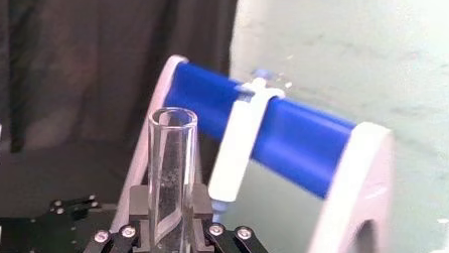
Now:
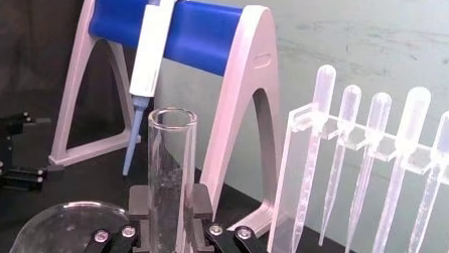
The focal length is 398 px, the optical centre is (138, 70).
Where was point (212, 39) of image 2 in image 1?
[312, 152]
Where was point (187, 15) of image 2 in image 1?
[281, 116]
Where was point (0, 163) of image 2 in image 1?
out of view
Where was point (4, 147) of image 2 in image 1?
[68, 240]
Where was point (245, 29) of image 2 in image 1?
[357, 152]
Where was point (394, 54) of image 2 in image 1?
out of view
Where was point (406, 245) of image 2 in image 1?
out of view
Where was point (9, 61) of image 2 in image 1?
[74, 111]
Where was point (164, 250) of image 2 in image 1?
moved
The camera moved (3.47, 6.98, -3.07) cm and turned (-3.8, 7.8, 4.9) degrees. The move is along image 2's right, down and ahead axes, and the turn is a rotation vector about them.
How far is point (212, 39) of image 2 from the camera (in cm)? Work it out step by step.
In image 1: (312, 152)
Lens distortion: small
Corrected for the turn = (312, 152) rotated by (3.8, -7.8, -4.9) degrees = (254, 110)
Shift in y = 110 - 39 = 71 px
Pixels from centre = 110 - 70 = 40 px
Depth = (focal length * move down - pixels from centre * move ahead) / shift = (398 * 6.98 - 40 * (-3.07)) / 71 = (2778.04 - (-122.8)) / 71 = 2900.84 / 71 = 40.9 cm
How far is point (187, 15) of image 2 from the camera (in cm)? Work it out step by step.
In image 1: (281, 116)
Lens distortion: small
Corrected for the turn = (281, 116) rotated by (3.8, -7.8, -4.9) degrees = (224, 79)
Shift in y = 79 - 15 = 64 px
Pixels from centre = 79 - 70 = 9 px
Depth = (focal length * move down - pixels from centre * move ahead) / shift = (398 * 6.98 - 9 * (-3.07)) / 64 = (2778.04 - (-27.63)) / 64 = 2805.67 / 64 = 43.8 cm
